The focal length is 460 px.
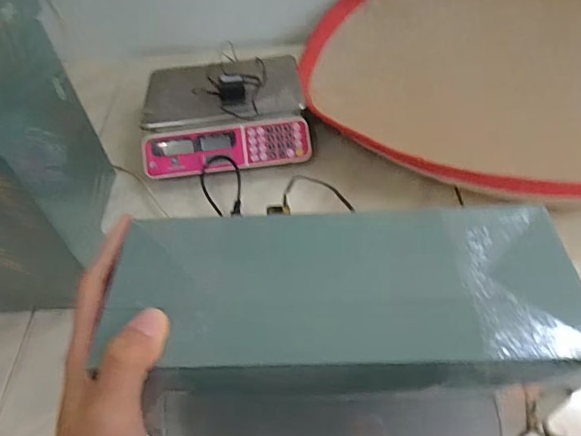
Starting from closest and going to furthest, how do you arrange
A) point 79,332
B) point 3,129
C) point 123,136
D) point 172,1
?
point 79,332 < point 3,129 < point 123,136 < point 172,1

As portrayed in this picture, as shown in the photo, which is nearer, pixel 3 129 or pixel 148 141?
pixel 3 129

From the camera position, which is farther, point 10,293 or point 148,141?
point 148,141

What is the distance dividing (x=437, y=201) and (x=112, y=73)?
3.213 feet

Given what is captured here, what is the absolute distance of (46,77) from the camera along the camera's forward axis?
0.759 metres

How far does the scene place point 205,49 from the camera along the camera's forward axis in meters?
1.559

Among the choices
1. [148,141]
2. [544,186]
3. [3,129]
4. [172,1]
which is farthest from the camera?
[172,1]

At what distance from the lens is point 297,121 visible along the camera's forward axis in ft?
3.119

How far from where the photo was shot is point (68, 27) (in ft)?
4.092

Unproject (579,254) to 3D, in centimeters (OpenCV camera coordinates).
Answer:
(50.9, 6.4, 81.9)

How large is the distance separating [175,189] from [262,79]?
320mm

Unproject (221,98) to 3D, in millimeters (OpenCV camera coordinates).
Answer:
(-149, -259, 990)

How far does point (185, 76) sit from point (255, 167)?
0.292 m

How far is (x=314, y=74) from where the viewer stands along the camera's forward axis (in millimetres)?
1147

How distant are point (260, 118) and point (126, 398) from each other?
801mm

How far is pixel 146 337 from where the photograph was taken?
210 mm

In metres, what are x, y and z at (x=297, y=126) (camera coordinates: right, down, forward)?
(0.015, -0.189, 0.950)

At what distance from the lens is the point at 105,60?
135.9cm

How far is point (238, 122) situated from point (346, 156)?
0.771 ft

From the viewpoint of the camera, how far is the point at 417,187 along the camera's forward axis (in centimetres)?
91.7

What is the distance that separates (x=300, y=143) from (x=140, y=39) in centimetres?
79.2

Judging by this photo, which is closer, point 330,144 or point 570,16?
point 330,144

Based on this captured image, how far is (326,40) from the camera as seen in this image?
1163mm
